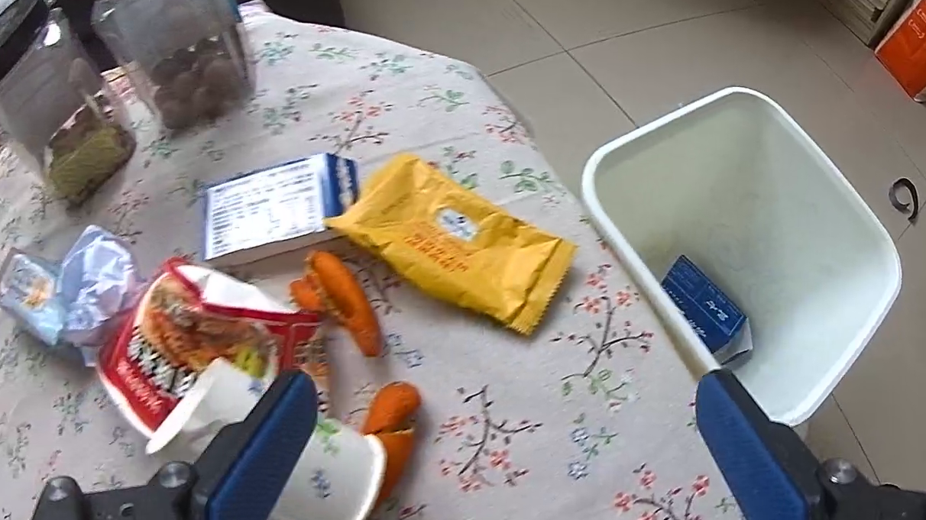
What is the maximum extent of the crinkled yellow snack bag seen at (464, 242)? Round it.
13 cm.

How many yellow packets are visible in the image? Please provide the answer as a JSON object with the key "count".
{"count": 1}

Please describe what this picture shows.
The picture shows a gripper above a table with a floral cloth, on which lie assorted packaging, orange pieces and clear containers, beside a white bin on a tiled floor.

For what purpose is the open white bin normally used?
It is normally used for collecting waste.

